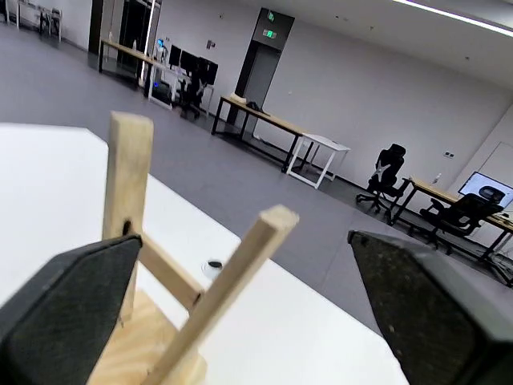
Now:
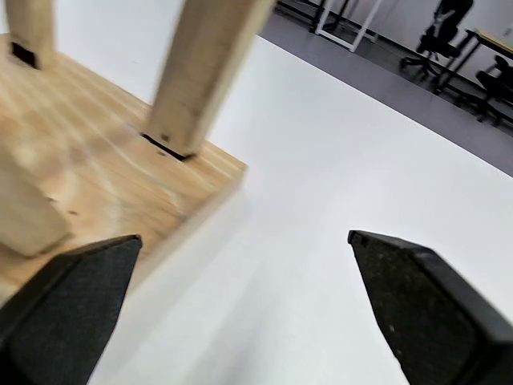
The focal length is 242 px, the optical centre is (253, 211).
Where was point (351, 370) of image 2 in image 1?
out of view
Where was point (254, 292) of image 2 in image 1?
out of view
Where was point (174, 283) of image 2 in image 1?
out of view
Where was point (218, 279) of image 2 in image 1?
out of view
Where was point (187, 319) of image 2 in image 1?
out of view
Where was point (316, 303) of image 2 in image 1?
out of view
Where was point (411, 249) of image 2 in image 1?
on the gripper
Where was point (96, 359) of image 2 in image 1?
on the gripper
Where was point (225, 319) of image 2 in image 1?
out of view
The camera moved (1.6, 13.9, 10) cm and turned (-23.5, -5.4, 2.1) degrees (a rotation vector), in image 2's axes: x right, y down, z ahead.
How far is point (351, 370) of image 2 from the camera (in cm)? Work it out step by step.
In image 1: out of view, so can't triangulate
Depth by eye ~ 13.3 cm
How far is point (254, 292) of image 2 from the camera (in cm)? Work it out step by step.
In image 1: out of view, so can't triangulate
Depth by eye ~ 14.8 cm
